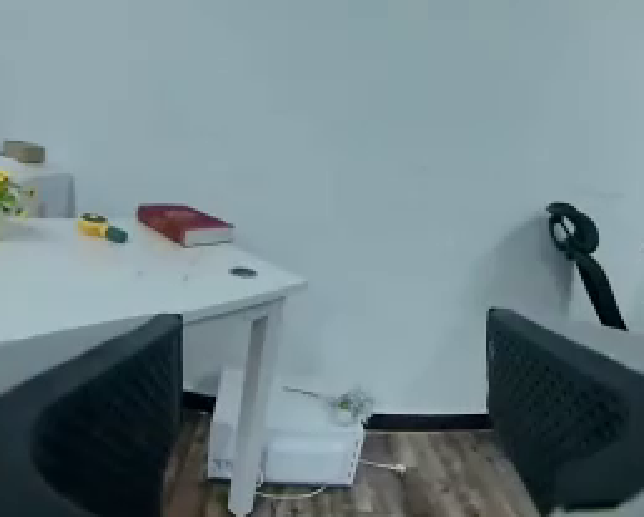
Camera-to-spot at pixel [467, 38] range?
3.9 ft

How far into the scene is the spot at pixel [186, 106], counting from the camera?
4.1 ft

camera to the spot at pixel [532, 46] distance pls
4.0 ft

